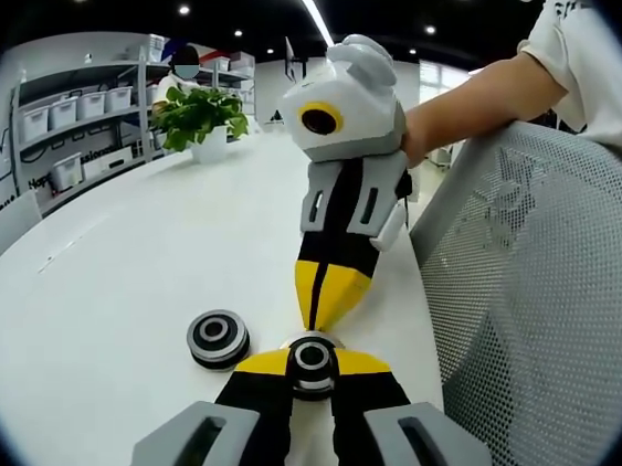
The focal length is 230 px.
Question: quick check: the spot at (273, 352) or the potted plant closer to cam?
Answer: spot at (273, 352)

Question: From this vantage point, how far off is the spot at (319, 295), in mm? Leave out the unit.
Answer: 149

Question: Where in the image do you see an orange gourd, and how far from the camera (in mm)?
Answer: Orange gourd not visible.

